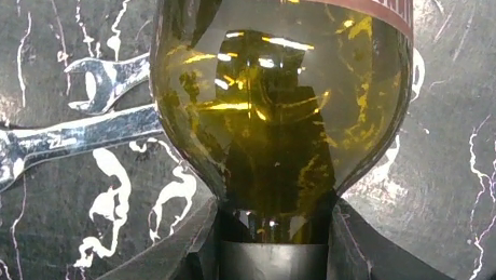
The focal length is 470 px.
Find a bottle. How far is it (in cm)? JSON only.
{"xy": [284, 43], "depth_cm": 10.3}
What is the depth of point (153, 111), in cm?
26.9
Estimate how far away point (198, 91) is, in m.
0.109
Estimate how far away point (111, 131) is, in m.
0.273
